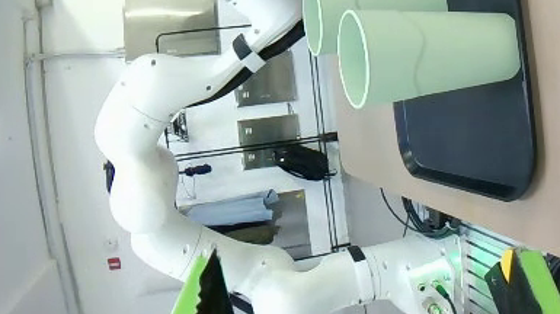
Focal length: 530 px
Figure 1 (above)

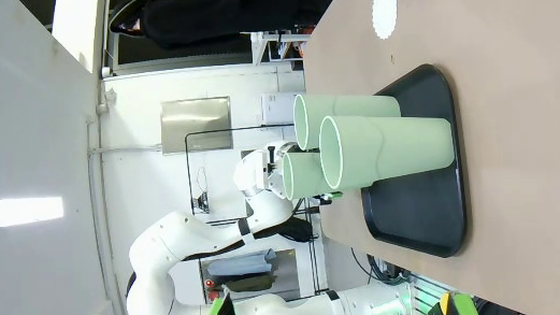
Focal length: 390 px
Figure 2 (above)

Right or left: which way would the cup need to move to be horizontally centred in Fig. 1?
left
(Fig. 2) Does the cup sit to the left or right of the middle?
right
